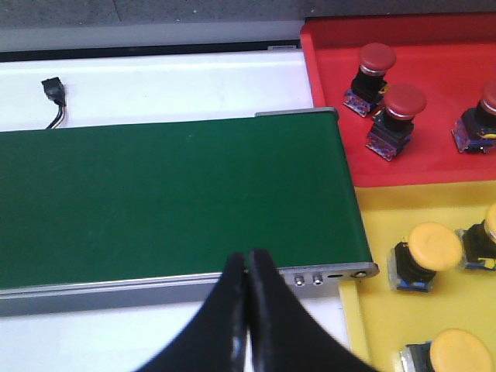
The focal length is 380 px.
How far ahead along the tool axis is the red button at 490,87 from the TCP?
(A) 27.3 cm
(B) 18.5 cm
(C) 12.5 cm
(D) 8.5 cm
A
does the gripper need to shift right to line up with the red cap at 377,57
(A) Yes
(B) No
A
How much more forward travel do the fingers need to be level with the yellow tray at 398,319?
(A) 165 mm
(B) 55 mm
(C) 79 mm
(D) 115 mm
A
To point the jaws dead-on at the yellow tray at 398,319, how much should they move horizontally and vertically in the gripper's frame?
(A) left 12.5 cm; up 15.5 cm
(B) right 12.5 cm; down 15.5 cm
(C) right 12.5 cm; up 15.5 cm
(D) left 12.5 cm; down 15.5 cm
B
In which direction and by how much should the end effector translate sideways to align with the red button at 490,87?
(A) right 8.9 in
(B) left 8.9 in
A
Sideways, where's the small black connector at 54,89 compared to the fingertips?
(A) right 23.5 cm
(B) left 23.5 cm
B
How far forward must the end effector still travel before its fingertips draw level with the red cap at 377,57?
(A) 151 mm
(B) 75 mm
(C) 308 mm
C
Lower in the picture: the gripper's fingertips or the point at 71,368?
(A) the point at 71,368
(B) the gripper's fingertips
A
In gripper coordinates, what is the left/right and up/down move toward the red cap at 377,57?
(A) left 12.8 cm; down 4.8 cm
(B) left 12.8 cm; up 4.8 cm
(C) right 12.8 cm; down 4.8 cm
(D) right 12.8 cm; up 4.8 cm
D
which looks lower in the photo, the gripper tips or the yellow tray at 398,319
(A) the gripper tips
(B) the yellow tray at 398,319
B
